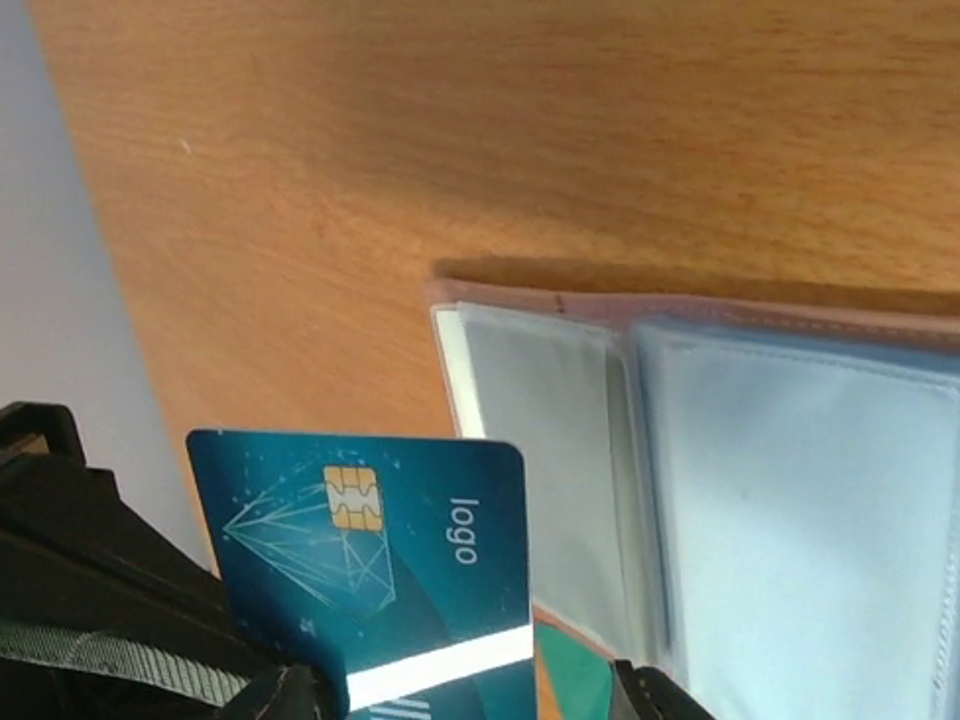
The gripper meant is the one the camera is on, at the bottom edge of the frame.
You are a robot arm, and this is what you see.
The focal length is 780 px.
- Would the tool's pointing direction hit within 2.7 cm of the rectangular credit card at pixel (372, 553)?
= yes
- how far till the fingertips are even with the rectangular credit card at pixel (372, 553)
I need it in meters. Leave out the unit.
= 0.030
